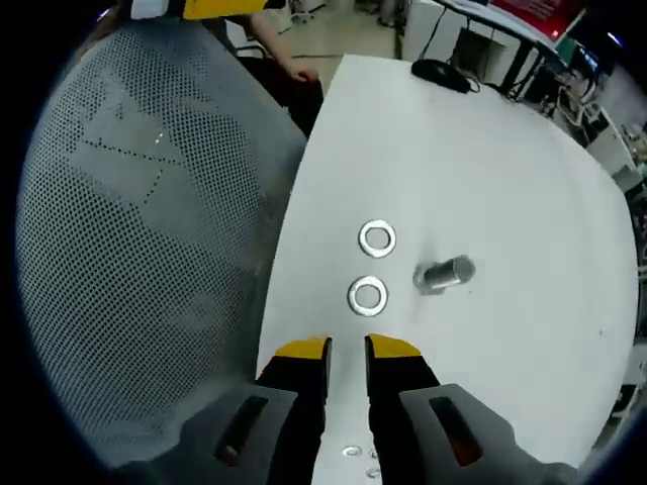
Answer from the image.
### How wide is the washer at <374, 224> from the gripper's point of view? Answer in centimetres. Number only.
3.6

### For the log: distance between the black mouse at <430, 70> and the washer at <374, 224>? Answer in centimetres. Number only.
32.3

### Depth of the black mouse at <430, 70> from the viewer? Answer in centimetres. Number only.
26.2

